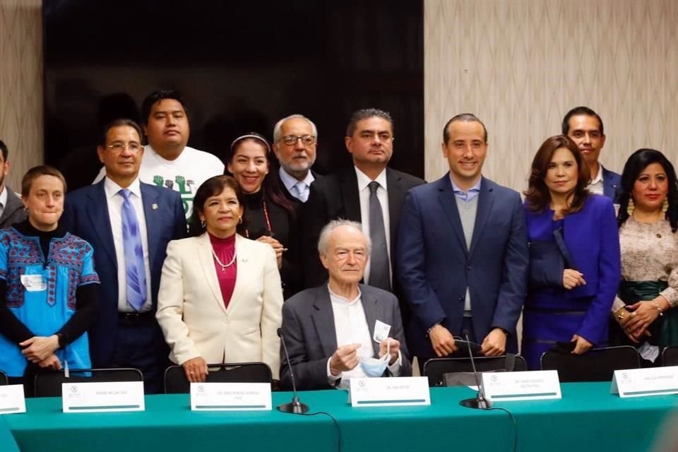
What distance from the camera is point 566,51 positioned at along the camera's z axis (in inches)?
426

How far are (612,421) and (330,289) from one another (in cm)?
172

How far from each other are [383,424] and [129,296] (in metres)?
2.50

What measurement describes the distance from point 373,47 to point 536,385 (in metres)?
4.76

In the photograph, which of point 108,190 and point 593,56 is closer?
point 108,190

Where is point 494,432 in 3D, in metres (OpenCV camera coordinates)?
(0.42, 0.56, 5.04)

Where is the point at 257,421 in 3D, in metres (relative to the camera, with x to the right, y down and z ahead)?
(-0.21, 0.52, 4.86)

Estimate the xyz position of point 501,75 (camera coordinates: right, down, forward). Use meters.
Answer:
(0.94, -0.87, 10.71)

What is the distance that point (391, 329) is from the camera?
670 cm

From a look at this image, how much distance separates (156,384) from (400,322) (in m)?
1.15

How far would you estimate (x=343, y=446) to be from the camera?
16.1 feet

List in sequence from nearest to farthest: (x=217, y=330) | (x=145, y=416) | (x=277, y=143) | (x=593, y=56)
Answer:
(x=145, y=416) < (x=217, y=330) < (x=277, y=143) < (x=593, y=56)

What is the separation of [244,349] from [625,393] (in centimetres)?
183

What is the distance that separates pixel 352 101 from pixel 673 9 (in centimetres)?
227

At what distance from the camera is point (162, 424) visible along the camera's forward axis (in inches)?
188

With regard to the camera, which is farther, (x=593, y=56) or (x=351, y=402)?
(x=593, y=56)

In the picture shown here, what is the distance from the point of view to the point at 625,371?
5633mm

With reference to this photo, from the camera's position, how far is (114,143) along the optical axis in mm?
7426

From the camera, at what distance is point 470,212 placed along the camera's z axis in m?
7.58

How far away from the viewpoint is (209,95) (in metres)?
9.75

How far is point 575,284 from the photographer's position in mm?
7301

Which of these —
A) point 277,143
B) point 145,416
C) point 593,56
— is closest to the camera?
point 145,416

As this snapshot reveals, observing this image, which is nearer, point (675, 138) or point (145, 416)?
point (145, 416)
